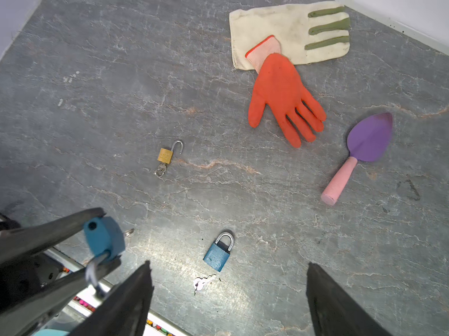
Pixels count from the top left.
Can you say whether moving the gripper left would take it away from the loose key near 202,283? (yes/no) no
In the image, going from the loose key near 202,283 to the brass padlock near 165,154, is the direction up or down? up
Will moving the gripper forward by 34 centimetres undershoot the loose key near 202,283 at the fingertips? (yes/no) no
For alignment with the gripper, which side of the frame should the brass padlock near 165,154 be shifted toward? right
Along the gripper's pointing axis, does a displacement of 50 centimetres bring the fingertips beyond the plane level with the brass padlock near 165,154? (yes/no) yes
